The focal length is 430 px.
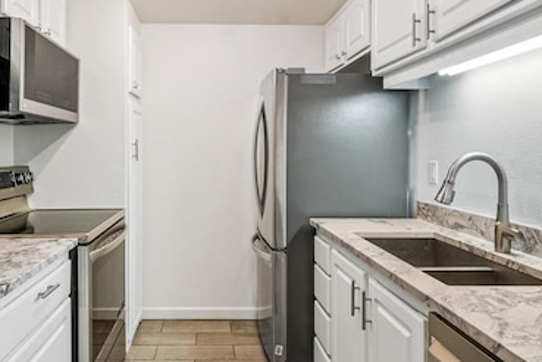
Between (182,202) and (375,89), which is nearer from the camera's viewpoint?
(375,89)

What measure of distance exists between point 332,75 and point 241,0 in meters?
0.85

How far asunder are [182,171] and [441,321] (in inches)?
95.4

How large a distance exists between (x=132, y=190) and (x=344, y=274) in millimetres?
1540

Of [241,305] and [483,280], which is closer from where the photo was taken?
[483,280]

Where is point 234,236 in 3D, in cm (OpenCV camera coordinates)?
(-30, 42, 338)

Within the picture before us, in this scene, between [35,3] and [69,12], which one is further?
[69,12]

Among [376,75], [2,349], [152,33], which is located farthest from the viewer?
[152,33]

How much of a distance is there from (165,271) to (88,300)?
1.53 metres

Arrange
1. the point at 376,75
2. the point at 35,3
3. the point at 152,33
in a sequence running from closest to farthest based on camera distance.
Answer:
the point at 35,3
the point at 376,75
the point at 152,33

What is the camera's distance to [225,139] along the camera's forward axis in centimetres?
333

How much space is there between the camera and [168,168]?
3288mm

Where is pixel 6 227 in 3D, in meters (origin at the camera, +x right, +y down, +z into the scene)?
(-1.28, 0.22, 1.95)

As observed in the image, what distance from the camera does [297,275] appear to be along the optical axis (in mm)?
2521

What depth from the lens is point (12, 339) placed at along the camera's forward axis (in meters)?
1.22

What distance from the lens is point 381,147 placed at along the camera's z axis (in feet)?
8.22

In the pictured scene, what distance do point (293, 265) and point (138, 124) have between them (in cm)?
149

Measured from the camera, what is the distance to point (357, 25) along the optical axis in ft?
8.61

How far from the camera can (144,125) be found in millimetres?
3229

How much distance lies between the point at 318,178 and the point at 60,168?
156 cm

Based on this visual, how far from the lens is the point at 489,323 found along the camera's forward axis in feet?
3.43

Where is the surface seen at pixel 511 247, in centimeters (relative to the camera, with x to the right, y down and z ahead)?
(88, 24, 175)

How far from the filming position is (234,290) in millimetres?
3412
